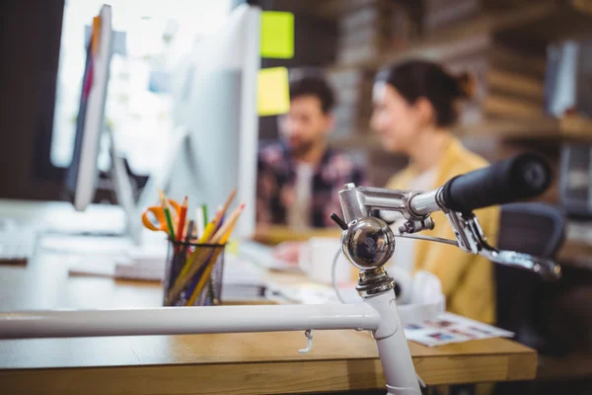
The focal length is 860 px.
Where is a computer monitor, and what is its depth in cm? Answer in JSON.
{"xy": [91, 114], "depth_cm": 142.4}
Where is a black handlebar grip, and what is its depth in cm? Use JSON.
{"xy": [497, 184], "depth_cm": 89.9}
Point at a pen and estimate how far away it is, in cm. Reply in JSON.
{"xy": [204, 256], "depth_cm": 123.7}
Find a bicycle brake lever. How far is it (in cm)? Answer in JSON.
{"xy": [500, 257], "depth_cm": 98.8}
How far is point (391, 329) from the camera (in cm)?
101.6
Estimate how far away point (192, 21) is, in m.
1.843
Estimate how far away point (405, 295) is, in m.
1.441
